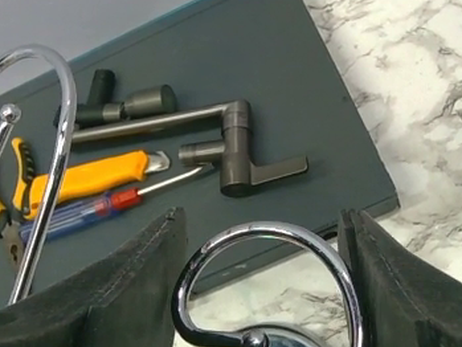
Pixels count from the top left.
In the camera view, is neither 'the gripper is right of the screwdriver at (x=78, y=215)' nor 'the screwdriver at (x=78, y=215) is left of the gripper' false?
Yes
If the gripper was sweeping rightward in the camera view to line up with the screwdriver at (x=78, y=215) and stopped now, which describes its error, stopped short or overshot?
Overshot
